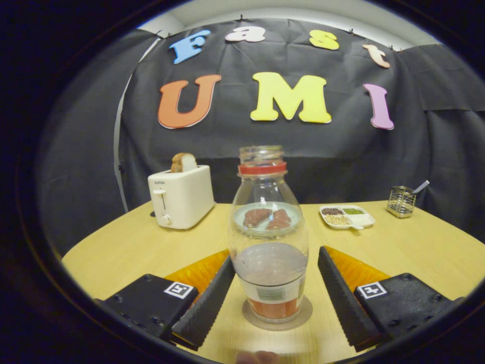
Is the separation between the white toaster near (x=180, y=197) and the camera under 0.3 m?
Nope
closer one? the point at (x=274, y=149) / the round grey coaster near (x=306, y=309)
That's the point at (x=274, y=149).
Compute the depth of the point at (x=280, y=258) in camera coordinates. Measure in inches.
It's roughly 3.8 in from the lens.
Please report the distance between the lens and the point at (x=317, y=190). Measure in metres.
The camera is 0.636 m from the point at (x=317, y=190).
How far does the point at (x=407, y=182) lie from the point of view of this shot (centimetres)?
57.6 cm, roughly.
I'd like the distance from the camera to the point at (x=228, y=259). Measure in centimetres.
The camera is 12.4 cm from the point at (x=228, y=259).
